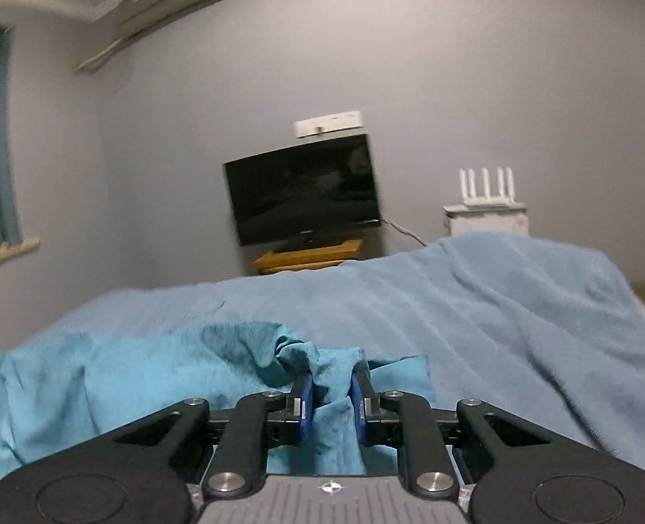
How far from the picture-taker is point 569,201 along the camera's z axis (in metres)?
1.669

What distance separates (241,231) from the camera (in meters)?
2.034

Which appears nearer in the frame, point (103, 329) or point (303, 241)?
point (103, 329)

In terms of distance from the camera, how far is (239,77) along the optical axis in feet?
6.602

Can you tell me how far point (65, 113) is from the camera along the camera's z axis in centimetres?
197.8

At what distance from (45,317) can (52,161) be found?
3.534 ft

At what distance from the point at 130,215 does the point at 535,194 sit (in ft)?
9.073

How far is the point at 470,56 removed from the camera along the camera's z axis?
1650mm

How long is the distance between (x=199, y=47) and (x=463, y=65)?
1.709 m

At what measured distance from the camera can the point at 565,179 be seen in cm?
164.8

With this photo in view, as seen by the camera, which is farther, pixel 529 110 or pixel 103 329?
pixel 529 110

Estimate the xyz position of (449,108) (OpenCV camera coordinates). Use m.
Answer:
(0.691, -0.862, 1.750)

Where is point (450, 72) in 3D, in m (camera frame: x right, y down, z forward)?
(0.700, -1.087, 1.704)

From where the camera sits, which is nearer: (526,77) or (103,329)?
(103,329)

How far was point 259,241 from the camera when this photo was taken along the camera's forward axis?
2.024m

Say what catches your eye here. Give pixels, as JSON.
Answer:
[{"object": "bed", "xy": [544, 317]}, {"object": "jacket", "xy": [115, 380]}]

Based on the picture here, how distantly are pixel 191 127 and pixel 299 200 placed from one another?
0.999 meters

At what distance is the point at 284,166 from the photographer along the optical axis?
1.870m
